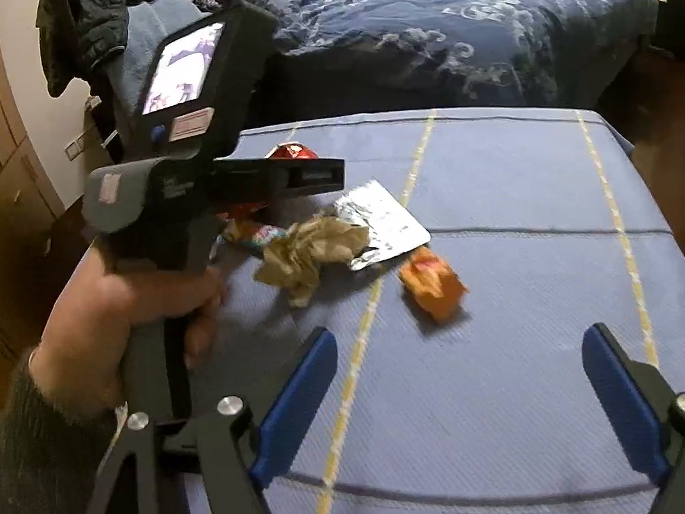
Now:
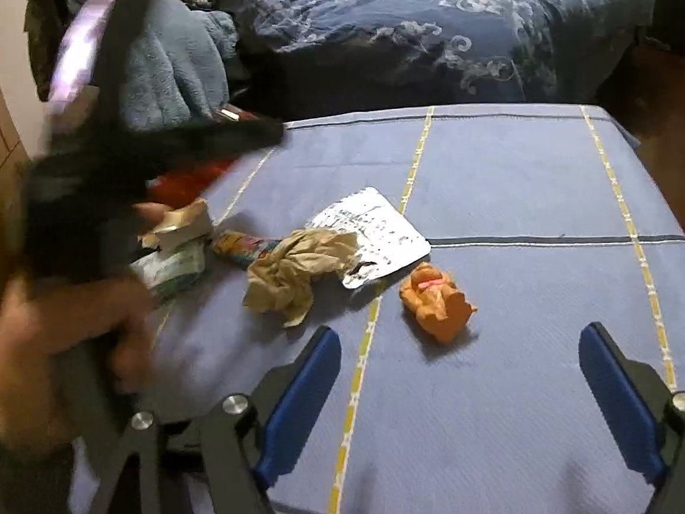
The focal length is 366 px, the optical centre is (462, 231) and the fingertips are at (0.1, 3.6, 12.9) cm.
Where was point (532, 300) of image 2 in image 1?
[523, 291]
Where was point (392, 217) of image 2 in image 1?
[395, 209]
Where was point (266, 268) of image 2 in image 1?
[280, 248]
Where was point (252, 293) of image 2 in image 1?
[265, 269]
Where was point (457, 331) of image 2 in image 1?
[452, 310]
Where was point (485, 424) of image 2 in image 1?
[477, 397]
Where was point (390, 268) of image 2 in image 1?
[391, 253]
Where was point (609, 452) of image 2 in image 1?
[595, 428]
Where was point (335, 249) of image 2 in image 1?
[346, 240]
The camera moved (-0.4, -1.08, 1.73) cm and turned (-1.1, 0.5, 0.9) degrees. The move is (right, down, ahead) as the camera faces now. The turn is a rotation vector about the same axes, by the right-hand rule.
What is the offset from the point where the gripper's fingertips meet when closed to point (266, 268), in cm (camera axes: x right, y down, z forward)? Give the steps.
Match in image 1: (280, 248)
Lens distortion: too large to triangulate
Estimated depth ≈ 17.7 cm
Right of the camera ≈ -10.7 cm
Down from the camera ≈ 2.0 cm
From the fingertips = (right, down, depth) - fingertips = (-10.7, 2.0, 17.7) - (0.1, 3.6, 12.9) = (-10.8, -1.6, 4.8) cm
Would closing now pinch that exact spot? no
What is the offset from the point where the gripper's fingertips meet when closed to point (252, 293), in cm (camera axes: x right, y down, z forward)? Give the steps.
Match in image 1: (265, 269)
Lens distortion: too large to triangulate
Estimated depth ≈ 17.0 cm
Right of the camera ≈ -11.2 cm
Down from the camera ≈ 3.3 cm
From the fingertips = (right, down, depth) - fingertips = (-11.2, 3.3, 17.0) - (0.1, 3.6, 12.9) = (-11.3, -0.3, 4.1) cm
Would closing now pinch that exact spot? no
